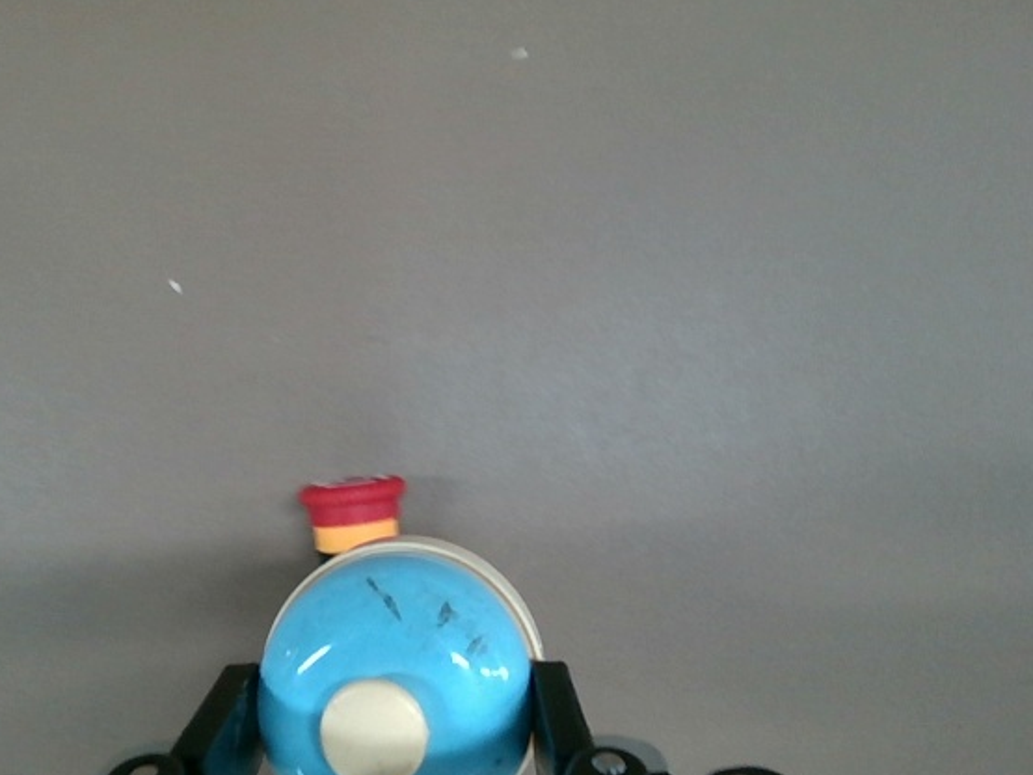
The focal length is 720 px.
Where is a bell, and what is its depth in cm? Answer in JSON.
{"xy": [395, 712], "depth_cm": 13.1}
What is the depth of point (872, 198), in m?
0.286
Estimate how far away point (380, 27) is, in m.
0.292
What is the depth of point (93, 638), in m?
0.276
